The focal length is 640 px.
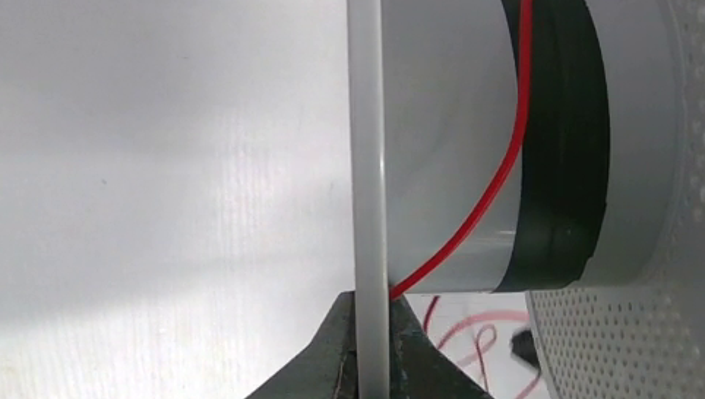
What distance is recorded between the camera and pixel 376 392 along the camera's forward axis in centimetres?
8.6

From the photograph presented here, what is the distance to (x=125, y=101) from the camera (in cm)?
35.5

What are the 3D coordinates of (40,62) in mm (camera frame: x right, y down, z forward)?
(-159, -69, 331)

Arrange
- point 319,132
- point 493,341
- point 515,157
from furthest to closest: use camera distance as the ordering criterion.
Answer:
1. point 493,341
2. point 319,132
3. point 515,157

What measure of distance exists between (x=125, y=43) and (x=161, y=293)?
5.56 inches

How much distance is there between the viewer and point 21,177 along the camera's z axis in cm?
32.8

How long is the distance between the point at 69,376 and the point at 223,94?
0.18m

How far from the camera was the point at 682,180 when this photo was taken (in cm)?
13.0

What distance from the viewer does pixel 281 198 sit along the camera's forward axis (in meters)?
0.41

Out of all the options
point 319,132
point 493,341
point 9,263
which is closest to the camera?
point 9,263

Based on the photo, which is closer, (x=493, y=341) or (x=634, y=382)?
(x=634, y=382)

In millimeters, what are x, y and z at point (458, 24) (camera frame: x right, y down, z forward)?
(23, -39, 142)

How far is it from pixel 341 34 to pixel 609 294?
309 millimetres

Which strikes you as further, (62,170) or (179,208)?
(179,208)

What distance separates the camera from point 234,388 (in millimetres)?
400

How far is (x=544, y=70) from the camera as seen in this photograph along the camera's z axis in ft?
0.45

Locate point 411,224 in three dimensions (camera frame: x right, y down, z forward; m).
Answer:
(0.013, 0.006, 0.136)

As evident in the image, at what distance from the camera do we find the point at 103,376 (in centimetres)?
35.4

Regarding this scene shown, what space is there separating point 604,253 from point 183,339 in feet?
0.96

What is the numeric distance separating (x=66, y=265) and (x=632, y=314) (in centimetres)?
29.3

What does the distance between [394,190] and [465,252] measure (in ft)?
0.07

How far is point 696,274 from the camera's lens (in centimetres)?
12.5

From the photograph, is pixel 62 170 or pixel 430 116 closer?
pixel 430 116
